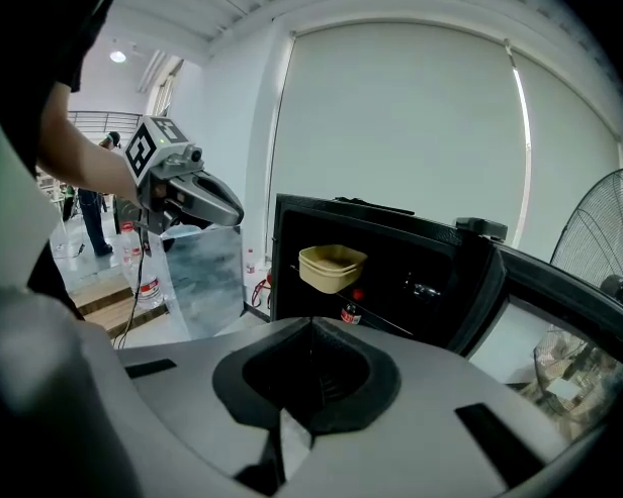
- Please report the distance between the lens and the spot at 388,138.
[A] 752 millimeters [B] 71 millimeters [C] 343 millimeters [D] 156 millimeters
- [A]
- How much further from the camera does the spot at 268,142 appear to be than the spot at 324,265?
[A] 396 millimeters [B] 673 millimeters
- [B]
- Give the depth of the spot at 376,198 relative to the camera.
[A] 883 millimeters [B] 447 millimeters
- [A]
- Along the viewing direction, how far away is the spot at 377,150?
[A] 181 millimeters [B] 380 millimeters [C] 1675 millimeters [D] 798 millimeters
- [D]
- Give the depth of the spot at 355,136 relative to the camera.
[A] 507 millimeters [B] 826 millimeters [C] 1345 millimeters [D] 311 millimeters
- [B]
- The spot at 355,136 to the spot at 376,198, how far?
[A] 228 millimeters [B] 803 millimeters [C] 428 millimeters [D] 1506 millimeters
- [C]
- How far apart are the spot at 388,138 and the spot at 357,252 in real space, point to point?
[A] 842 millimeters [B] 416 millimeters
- [A]
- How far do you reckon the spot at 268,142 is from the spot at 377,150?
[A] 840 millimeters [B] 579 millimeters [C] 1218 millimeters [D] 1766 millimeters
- [A]
